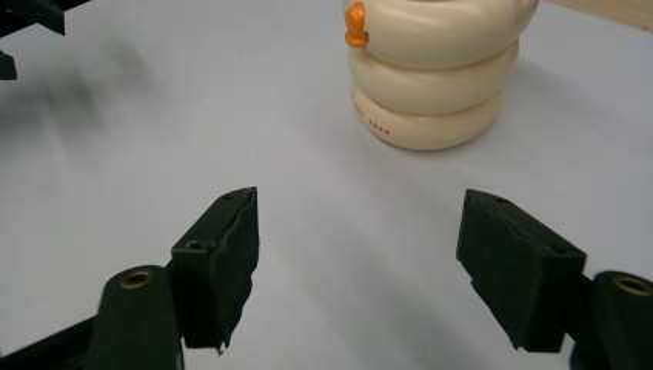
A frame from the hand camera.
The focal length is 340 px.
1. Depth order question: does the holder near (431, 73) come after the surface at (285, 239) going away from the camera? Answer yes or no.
no
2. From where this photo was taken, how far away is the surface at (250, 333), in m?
Depth: 0.179 meters.
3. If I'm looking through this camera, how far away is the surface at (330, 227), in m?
The camera is 0.206 meters from the surface at (330, 227).
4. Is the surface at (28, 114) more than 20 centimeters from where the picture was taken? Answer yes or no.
yes
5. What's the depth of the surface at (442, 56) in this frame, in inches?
6.5 inches from the camera.
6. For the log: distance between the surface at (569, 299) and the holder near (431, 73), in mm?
My estimate is 137 millimeters.
